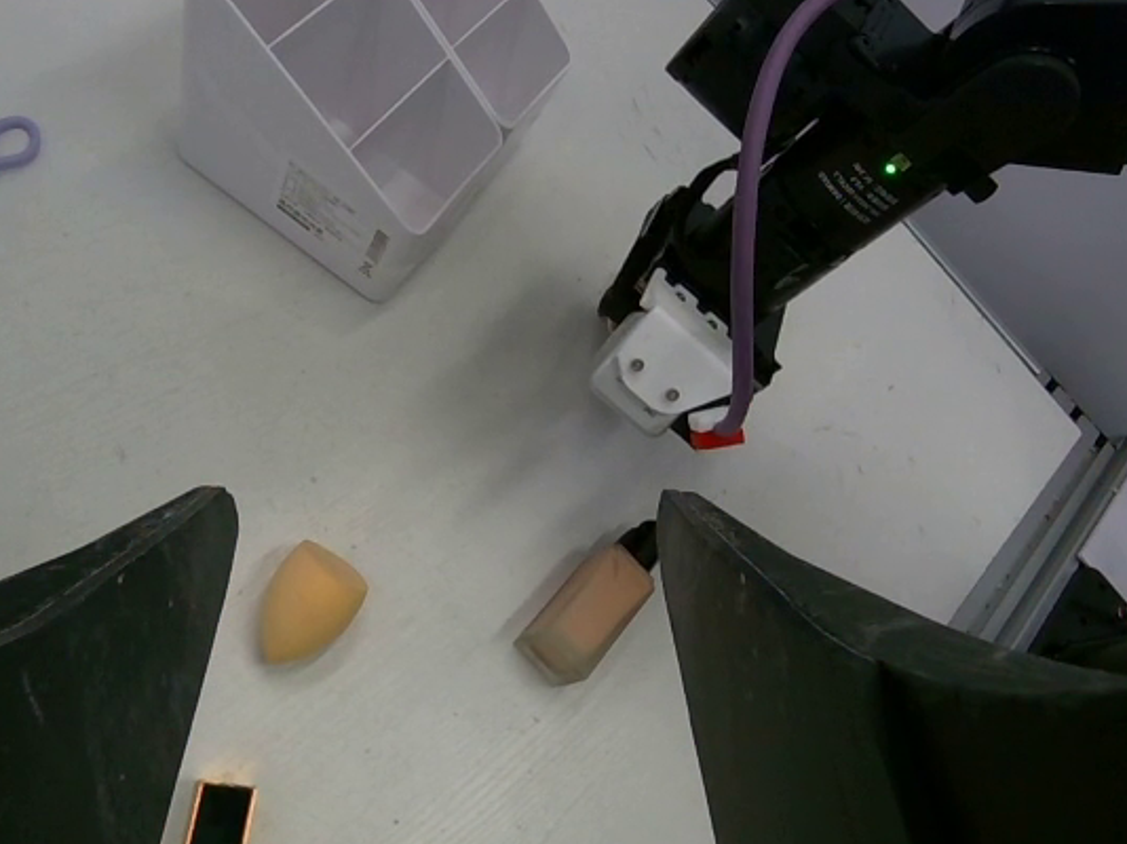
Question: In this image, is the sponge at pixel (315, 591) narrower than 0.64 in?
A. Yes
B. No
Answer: B

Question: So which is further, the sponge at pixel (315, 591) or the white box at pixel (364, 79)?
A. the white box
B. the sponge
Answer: A

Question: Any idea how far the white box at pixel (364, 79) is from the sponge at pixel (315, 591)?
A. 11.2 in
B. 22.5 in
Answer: A

